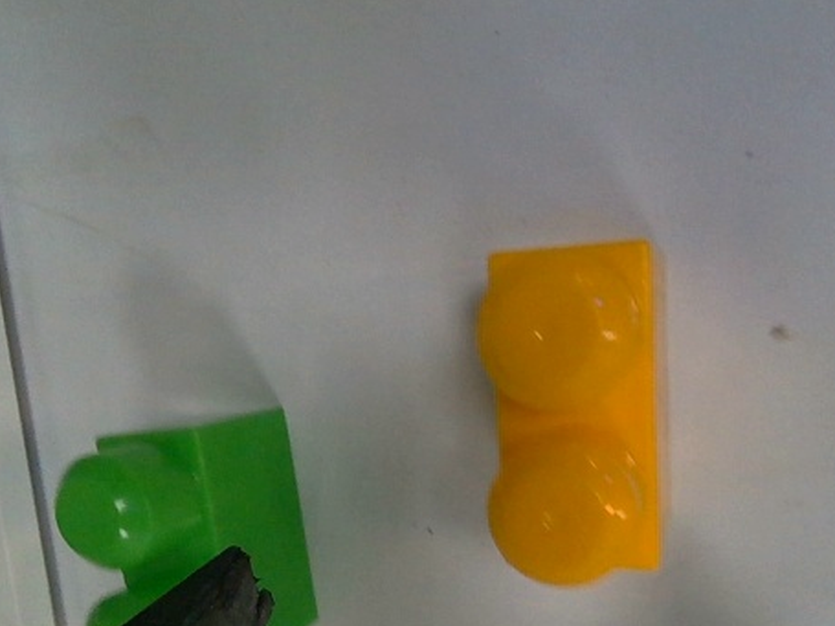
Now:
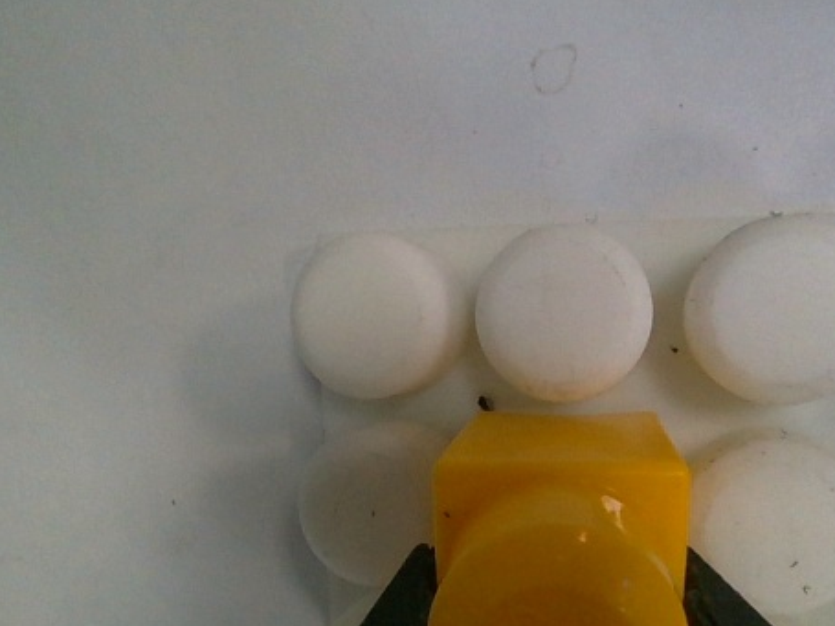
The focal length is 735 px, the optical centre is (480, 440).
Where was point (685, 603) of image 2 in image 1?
on the gripper
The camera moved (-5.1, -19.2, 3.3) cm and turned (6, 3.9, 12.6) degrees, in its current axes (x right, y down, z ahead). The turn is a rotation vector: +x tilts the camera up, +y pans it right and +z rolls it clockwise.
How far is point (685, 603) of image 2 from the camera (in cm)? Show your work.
Same point in image 1: it moves with the camera, so can't triangulate
Estimated depth ~ 8.7 cm
